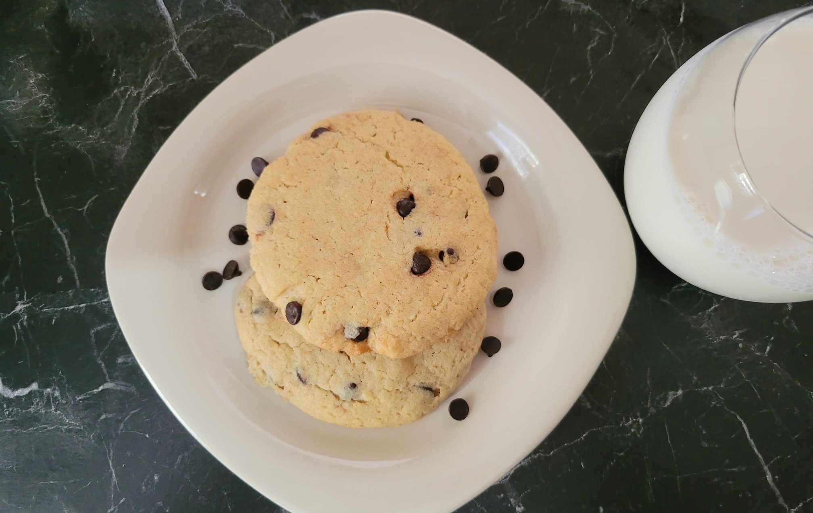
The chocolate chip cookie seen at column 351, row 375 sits 0.221 metres from the camera.
